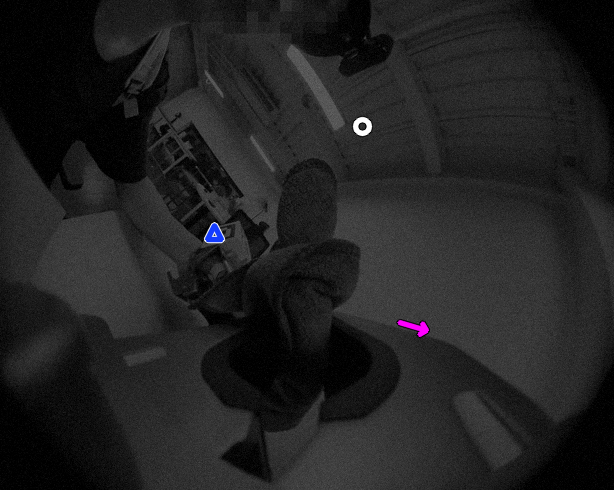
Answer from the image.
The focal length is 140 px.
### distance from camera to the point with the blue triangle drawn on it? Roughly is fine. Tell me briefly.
Maybe 24 cm.

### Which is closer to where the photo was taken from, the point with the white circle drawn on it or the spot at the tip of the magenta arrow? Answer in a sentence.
The spot at the tip of the magenta arrow sits closer.

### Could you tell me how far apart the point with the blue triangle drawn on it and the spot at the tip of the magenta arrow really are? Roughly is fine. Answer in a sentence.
The distance is about 95 cm.

